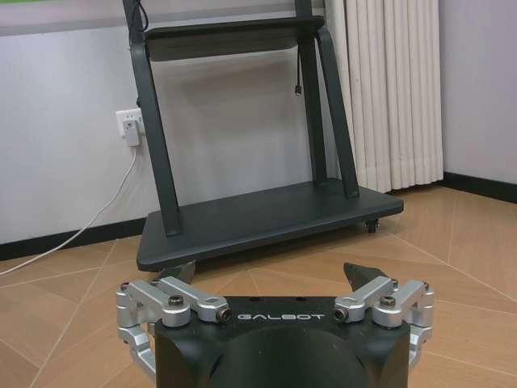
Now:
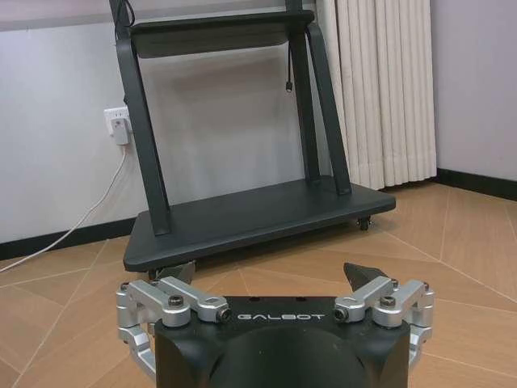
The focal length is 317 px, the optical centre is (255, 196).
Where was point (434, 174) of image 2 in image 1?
[440, 177]
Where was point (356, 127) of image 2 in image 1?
[364, 130]
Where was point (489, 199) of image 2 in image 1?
[497, 203]
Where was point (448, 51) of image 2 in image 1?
[456, 55]
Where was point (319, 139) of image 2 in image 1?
[327, 142]
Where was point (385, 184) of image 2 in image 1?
[392, 187]
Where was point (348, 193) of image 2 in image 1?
[356, 196]
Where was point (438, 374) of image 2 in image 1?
[446, 374]
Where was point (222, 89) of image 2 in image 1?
[232, 92]
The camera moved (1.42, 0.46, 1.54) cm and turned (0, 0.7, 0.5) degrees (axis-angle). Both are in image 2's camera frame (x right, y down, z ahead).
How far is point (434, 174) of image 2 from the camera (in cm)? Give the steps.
Same point in image 1: (440, 177)
Lens distortion: small
Corrected for the turn = (440, 177) rotated by (0, -0.7, -0.5) degrees = (435, 176)
Shift in y = 176 - 174 = 2 px, too small to triangulate
Depth ≈ 115.0 cm
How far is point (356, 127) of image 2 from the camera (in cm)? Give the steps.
Same point in image 1: (364, 130)
Lens distortion: small
Corrected for the turn = (364, 130) rotated by (0, -0.7, -0.5) degrees = (359, 129)
Shift in x = 359 - 356 = 3 px, too small to triangulate
Depth ≈ 105.8 cm
